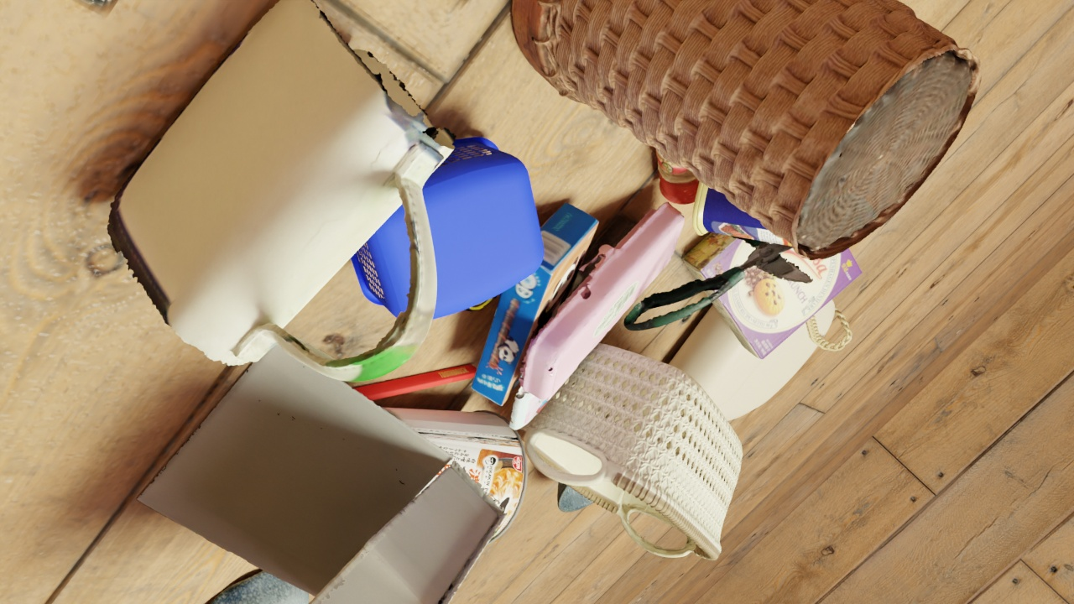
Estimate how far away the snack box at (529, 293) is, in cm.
61.5
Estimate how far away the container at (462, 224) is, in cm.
47.2
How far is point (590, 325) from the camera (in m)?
0.64
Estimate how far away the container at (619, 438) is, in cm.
76.5
